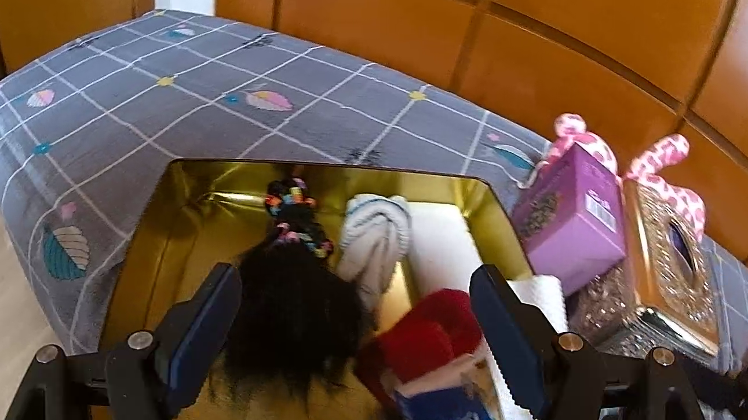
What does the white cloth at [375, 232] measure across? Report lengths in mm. approx. 46 mm
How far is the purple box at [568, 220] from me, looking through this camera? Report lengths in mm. approx. 217 mm
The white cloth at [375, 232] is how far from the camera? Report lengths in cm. approx. 24.7 cm
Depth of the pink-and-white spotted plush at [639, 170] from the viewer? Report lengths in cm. approx. 30.1 cm
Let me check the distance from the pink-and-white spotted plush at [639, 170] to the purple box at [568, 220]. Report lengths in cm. approx. 18.9 cm
